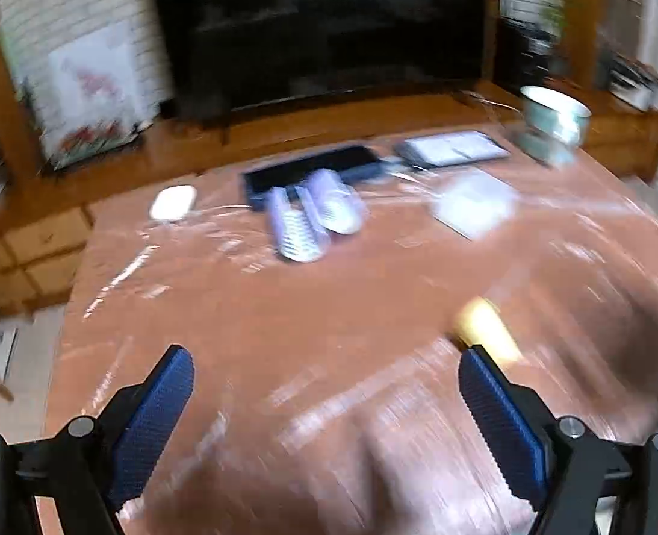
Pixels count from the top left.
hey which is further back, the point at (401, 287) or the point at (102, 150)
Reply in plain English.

My answer is the point at (102, 150).

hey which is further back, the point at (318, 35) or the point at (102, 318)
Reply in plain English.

My answer is the point at (318, 35).

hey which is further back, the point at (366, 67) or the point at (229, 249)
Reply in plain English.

My answer is the point at (366, 67).

